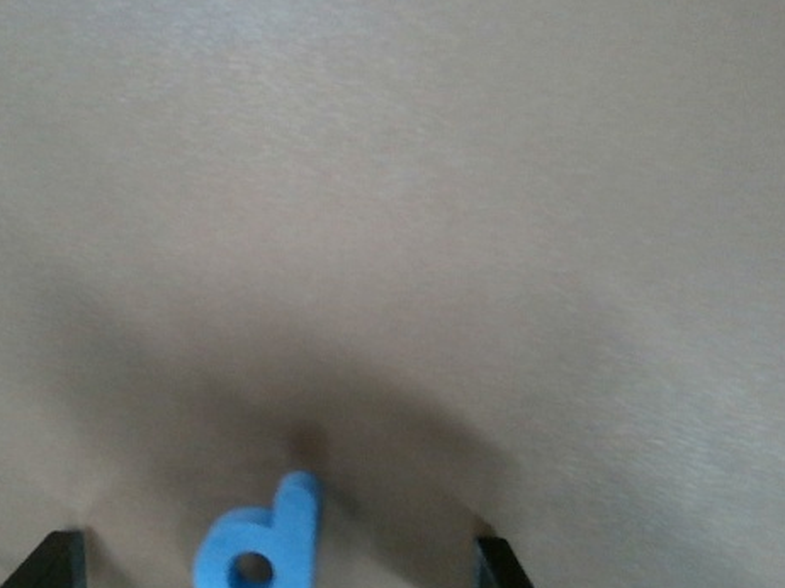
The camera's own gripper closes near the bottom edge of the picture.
Measured from the fingertips, the blue letter is 3.6 cm away.
